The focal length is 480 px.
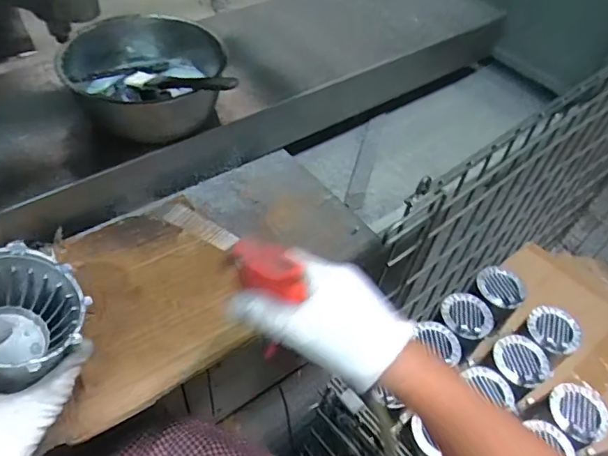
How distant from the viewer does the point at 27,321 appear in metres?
0.38

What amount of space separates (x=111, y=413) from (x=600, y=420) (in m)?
0.69

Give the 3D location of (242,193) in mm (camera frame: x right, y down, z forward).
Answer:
(-77, -43, 597)

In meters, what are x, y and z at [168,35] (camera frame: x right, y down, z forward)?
(-0.168, -0.237, 0.590)

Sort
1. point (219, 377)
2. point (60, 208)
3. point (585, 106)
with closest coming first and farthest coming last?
1. point (60, 208)
2. point (585, 106)
3. point (219, 377)

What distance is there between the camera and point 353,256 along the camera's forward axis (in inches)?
21.65

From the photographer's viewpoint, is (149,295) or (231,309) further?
(149,295)

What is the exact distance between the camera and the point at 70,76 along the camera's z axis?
1.690 feet

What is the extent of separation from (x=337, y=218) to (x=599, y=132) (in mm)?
624

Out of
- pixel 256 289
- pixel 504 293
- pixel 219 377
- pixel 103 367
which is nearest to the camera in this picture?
pixel 256 289

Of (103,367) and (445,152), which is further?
(445,152)

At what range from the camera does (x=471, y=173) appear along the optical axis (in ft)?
1.85

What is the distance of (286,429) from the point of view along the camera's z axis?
115.9cm

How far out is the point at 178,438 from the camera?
59.3 centimetres

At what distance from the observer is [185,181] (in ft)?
2.04

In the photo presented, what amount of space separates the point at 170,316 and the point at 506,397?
1.815 ft

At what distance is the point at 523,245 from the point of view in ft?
3.62

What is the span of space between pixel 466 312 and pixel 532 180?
9.85 inches

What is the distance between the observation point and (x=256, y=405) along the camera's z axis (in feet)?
3.80

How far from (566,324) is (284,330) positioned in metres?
0.67

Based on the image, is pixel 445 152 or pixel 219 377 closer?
pixel 445 152

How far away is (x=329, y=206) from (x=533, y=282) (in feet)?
2.46

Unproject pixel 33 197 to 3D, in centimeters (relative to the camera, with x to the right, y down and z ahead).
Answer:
(-29.2, -3.3, 50.6)
